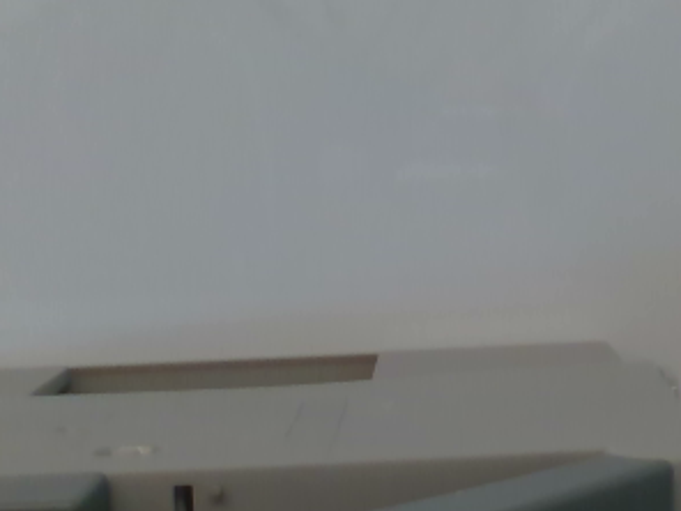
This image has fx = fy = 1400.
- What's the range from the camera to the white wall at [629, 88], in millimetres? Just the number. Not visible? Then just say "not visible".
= 493
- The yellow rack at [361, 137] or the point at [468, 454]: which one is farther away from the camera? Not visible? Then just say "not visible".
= not visible
